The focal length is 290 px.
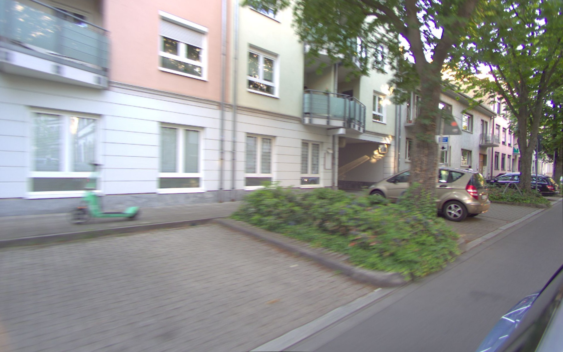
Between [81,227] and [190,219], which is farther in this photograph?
[190,219]

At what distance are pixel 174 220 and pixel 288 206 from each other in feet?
8.34

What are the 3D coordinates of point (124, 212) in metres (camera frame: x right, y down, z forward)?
(-3.16, 0.80, 6.01)

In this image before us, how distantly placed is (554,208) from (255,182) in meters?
13.0

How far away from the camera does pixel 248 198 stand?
6.75 meters

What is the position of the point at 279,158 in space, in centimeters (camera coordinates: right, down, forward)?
(6, -51, 1131)

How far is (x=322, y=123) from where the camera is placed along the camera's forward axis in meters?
12.3

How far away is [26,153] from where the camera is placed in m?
6.46

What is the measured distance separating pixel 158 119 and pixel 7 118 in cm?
317

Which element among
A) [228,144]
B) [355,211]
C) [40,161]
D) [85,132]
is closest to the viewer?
[355,211]

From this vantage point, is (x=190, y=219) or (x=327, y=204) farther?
(x=190, y=219)

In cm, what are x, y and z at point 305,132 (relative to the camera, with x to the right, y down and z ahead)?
(115, -163, 1222)

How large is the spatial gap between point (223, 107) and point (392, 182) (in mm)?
6400

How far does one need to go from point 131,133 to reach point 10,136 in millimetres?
2402

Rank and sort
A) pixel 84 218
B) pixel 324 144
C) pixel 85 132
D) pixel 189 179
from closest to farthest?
pixel 84 218
pixel 85 132
pixel 189 179
pixel 324 144

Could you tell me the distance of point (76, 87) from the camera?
7.02 metres

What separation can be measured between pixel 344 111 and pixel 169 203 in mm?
8039

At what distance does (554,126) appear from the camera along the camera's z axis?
23.4 metres

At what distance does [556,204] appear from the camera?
1411 cm

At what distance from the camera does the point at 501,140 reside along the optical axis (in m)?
33.6

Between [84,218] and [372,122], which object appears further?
[372,122]

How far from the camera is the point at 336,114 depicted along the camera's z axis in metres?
13.2

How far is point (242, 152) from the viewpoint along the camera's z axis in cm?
1018
